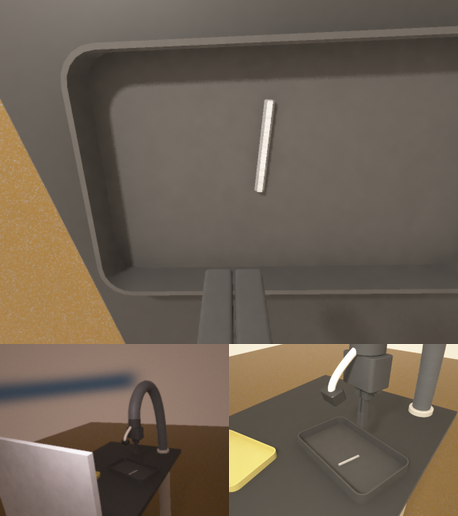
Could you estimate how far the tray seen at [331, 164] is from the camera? The depth is 0.222 metres.
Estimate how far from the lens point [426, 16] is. Depth: 0.192 metres.
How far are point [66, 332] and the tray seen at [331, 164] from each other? That's roughly 1.622 metres.
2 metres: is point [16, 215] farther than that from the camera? nope
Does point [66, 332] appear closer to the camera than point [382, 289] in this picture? nope
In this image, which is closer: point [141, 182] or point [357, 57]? Point [357, 57], I think.
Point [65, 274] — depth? 1.282 metres from the camera.
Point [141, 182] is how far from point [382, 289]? It's about 0.196 metres.
